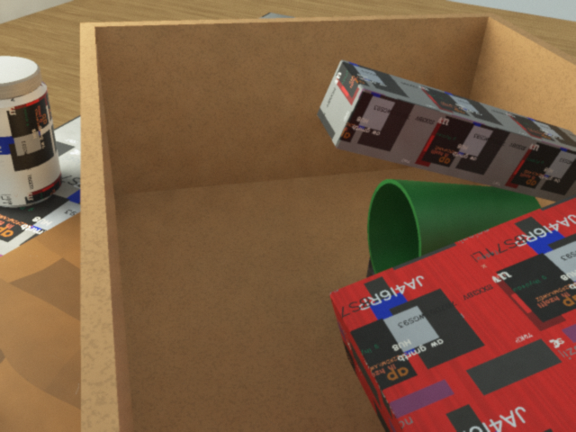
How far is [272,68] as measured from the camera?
23.13 inches

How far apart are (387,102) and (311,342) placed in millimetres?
190

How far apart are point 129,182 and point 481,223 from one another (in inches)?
13.70

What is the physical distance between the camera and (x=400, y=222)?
48.5cm

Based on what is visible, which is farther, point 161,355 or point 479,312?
point 161,355

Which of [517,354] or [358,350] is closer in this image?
[517,354]

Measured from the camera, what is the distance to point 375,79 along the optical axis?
15.51 inches

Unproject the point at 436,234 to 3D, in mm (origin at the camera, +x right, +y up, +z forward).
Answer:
(98, -12, 407)

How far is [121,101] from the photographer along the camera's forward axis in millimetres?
566

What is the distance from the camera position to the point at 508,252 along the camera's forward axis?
0.34 metres

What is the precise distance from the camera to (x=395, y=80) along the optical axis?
41.0 cm

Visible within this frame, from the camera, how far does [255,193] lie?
634 mm

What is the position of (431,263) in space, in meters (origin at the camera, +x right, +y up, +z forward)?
(0.079, -0.026, 0.344)

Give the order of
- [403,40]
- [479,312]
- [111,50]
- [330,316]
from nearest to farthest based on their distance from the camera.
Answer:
[479,312]
[330,316]
[111,50]
[403,40]

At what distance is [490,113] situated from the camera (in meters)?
0.43

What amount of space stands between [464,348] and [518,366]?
0.083 feet

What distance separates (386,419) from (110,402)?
15.5cm
